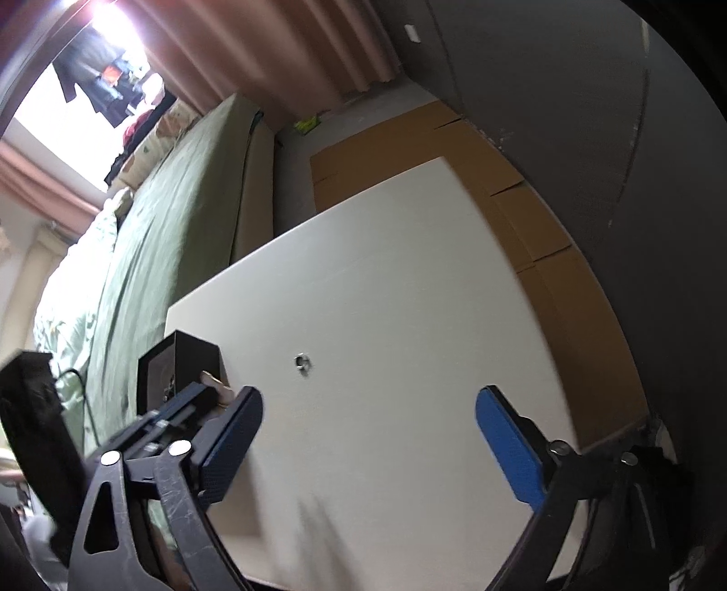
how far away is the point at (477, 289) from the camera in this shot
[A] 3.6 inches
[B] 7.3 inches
B
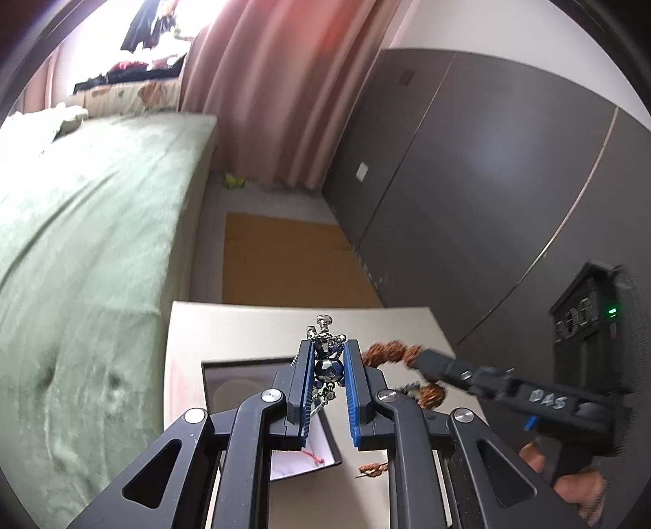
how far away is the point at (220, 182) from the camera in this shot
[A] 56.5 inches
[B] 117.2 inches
A
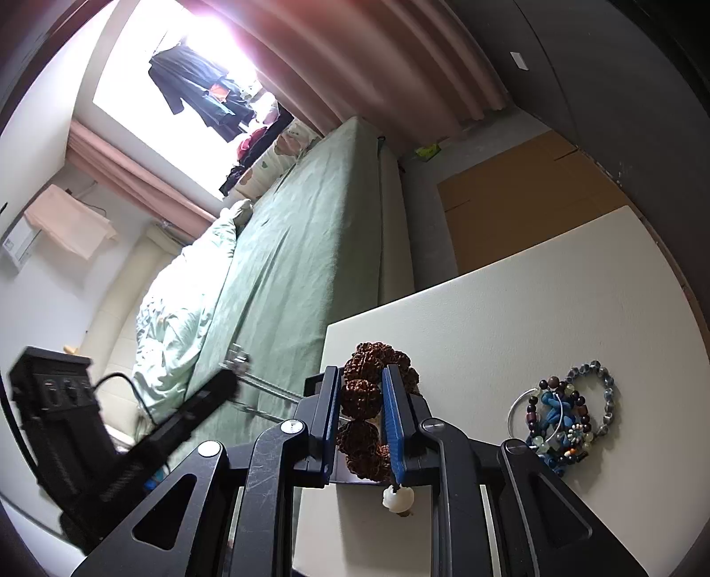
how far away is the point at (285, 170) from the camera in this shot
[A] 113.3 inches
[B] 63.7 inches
B
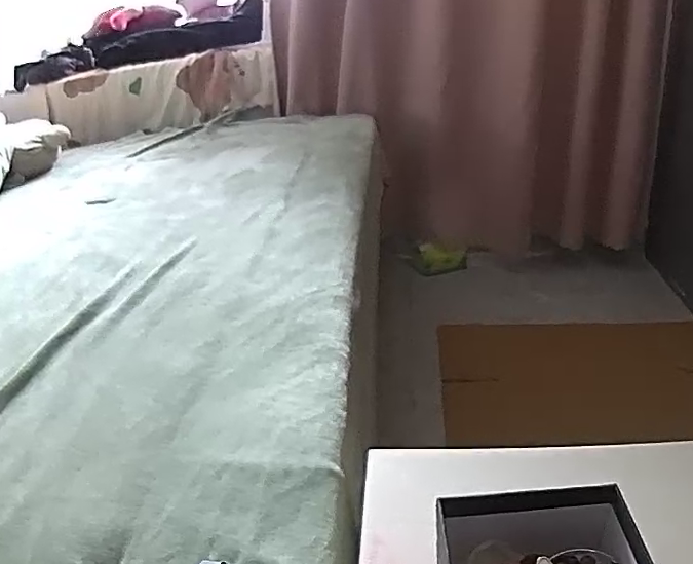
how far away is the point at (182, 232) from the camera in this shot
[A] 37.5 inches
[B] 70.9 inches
A
